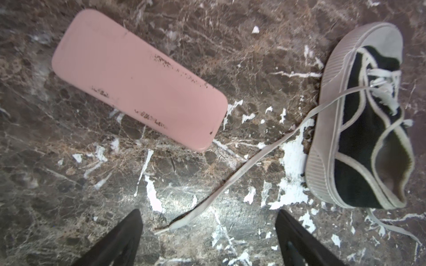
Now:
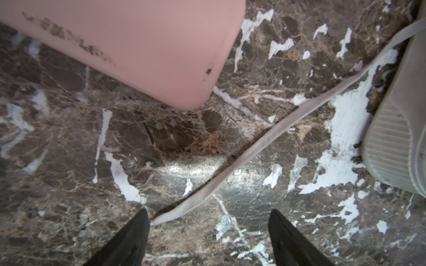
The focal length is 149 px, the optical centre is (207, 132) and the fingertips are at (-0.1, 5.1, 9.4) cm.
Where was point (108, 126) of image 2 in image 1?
[149, 159]
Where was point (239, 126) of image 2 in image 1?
[227, 161]
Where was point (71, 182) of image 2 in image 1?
[120, 196]
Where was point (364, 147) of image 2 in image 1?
[305, 175]
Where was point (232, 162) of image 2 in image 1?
[223, 184]
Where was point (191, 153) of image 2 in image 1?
[197, 177]
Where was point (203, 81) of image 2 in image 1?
[208, 137]
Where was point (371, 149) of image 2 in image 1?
[309, 177]
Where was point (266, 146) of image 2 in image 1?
[243, 173]
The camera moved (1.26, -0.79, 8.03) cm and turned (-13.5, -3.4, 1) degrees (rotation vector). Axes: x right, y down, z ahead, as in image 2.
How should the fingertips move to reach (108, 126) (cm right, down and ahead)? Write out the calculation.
Same point in image 1: (149, 159)
Lens distortion: small
Corrected for the turn = (149, 159) rotated by (13.5, 3.4, -1) degrees = (160, 124)
Disparity in x = 160 − 108 = 52 px
Pixels from centre = 160 − 207 = -47 px
Depth = (focal length × move right − pixels from centre × move ahead) / disparity = (149 × 1.26 − (-47) × 8.03) / 52 = (187.74 − (-377.41)) / 52 = 565.15 / 52 = 10.9 cm
Right of the camera = (x − centre x) × depth / focal length = (108 − 207) × 10.9 / 149 = -7.2 cm
Down from the camera = (y − centre y) × depth / focal length = (126 − 132) × 10.9 / 149 = -0.4 cm
From the fingertips = (right, down, depth) − fingertips = (-7.2, -0.4, 10.9) − (-0.1, 5.1, 9.4) = (-7.1, -5.5, 1.5) cm
Between the fingers? no
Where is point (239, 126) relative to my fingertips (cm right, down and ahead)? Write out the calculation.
Same point in image 1: (227, 161)
Lens distortion: small
Corrected for the turn = (227, 161) rotated by (13.5, 3.4, -1) degrees = (236, 125)
Disparity in x = 236 − 239 = -3 px, too small to triangulate
Estimated depth ≈ 12.3 cm
Right of the camera = (x − centre x) × depth / focal length = (239 − 207) × 12.3 / 149 = 2.6 cm
Down from the camera = (y − centre y) × depth / focal length = (126 − 132) × 12.3 / 149 = -0.5 cm
From the fingertips = (right, down, depth) − fingertips = (2.6, -0.5, 12.3) − (-0.1, 5.1, 9.4) = (2.7, -5.6, 2.9) cm
Between the fingers? no
